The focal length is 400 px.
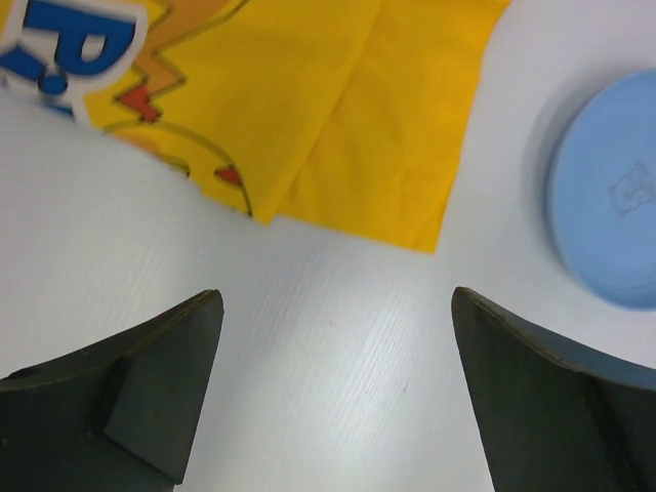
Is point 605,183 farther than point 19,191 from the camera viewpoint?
Yes

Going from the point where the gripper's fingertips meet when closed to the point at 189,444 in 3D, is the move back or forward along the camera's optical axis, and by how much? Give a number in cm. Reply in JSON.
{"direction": "back", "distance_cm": 3.1}

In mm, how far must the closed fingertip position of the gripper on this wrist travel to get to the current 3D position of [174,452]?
71

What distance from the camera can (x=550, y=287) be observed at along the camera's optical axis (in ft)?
1.127

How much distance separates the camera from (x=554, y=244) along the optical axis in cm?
34.0

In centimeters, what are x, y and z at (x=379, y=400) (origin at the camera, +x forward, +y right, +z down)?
(32.5, 3.8, 12.5)

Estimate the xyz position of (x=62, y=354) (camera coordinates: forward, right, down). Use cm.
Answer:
(27.6, -18.9, 7.5)

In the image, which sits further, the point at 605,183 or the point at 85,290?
the point at 605,183

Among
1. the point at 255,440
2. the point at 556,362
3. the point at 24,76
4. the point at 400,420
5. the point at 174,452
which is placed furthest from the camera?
the point at 400,420

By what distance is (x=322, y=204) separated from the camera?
0.297 metres

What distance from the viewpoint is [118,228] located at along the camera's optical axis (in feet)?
0.897

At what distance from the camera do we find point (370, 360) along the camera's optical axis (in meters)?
0.319

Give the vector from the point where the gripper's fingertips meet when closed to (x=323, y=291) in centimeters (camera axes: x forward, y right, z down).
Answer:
(15.6, -0.8, 1.5)

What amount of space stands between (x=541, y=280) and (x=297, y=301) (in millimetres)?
209

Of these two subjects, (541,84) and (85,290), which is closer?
(85,290)

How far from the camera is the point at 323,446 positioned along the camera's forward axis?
32.0cm

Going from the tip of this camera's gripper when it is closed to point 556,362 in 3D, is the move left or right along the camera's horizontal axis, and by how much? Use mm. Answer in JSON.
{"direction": "right", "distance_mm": 43}

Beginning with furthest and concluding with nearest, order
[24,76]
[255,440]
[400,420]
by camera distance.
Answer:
[400,420]
[255,440]
[24,76]

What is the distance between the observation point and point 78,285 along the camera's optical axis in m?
0.272

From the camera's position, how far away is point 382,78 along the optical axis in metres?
0.293

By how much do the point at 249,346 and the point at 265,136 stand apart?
0.153m

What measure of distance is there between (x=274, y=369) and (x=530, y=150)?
0.270 metres

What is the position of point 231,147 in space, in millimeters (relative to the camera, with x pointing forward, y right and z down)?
(271, -69, -68)

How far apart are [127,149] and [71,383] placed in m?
0.241

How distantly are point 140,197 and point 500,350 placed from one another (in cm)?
25.2

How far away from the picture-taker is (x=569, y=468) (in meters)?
0.074

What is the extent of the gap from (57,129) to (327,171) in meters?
0.181
